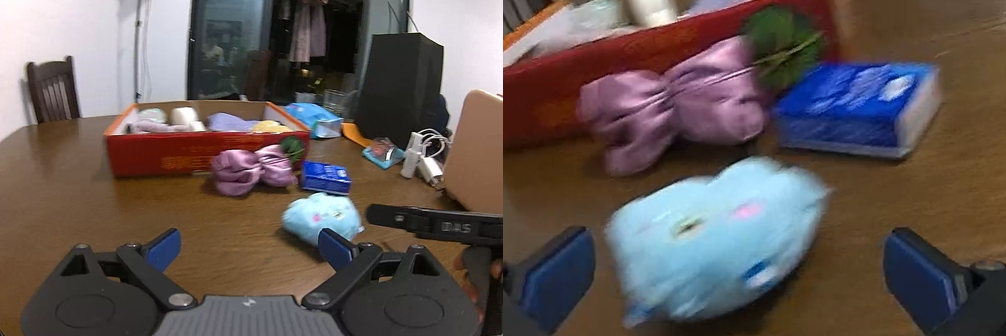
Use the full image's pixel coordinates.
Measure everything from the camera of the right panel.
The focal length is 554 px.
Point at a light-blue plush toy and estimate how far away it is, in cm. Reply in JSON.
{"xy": [713, 238], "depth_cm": 18.9}
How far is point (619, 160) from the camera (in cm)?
33.1
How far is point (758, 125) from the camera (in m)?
0.31
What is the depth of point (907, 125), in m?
0.26
